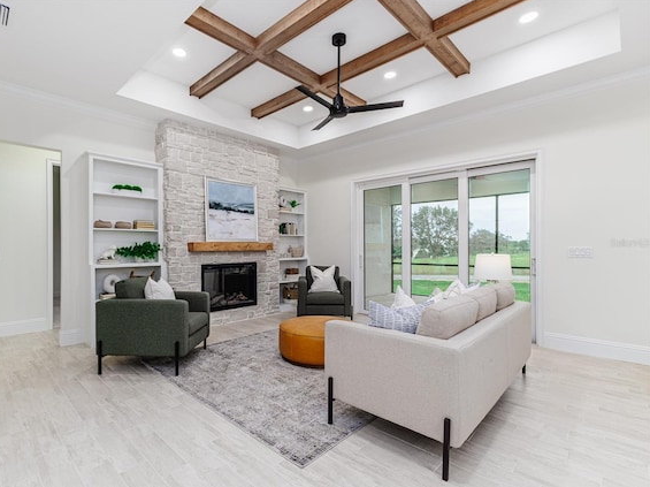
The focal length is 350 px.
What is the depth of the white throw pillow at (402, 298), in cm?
248.4
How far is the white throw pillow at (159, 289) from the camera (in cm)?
358.2
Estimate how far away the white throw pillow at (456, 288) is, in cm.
277.5
